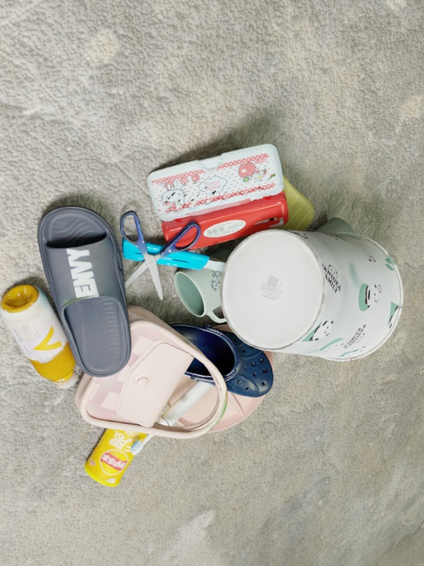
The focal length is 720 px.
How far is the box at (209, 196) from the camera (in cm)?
110.6
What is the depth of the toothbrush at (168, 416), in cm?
126.4
